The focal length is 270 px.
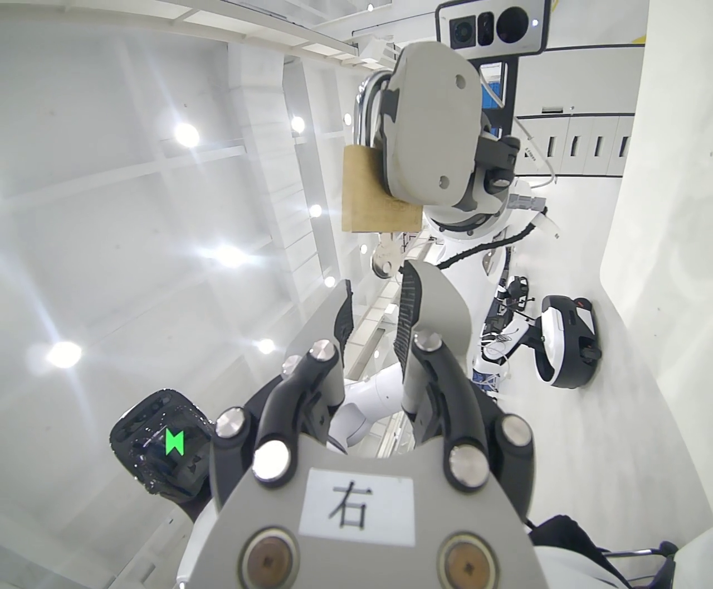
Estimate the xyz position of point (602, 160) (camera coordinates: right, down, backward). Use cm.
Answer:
(141.4, -68.9, -158.7)

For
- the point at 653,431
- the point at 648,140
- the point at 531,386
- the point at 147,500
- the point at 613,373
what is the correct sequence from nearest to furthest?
1. the point at 648,140
2. the point at 653,431
3. the point at 613,373
4. the point at 531,386
5. the point at 147,500

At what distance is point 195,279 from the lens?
4.825 m

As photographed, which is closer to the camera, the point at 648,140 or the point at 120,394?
the point at 648,140

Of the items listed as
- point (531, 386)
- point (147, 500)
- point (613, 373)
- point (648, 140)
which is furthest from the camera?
point (147, 500)

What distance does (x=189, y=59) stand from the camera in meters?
4.190

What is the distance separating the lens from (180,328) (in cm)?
469.1

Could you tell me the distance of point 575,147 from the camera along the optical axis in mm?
1611

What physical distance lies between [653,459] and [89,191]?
6.098 m

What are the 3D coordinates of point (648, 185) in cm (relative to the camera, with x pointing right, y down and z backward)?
(38.4, -12.2, -35.4)

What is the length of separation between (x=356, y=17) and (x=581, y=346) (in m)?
6.863

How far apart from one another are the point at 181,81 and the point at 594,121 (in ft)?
18.582

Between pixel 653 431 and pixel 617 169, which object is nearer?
pixel 653 431

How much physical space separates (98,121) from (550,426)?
21.635 ft

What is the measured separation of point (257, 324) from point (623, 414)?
19.656 ft

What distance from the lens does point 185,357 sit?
4784 mm

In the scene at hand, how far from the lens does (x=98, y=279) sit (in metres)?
3.713

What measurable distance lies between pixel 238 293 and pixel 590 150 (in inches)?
226.61

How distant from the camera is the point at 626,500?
1101 mm

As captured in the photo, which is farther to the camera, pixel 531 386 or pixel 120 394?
pixel 120 394

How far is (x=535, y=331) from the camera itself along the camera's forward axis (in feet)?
6.739

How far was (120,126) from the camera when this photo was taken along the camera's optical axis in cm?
363.8

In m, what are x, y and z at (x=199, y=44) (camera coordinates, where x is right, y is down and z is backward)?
(-2.912, -3.924, -4.251)
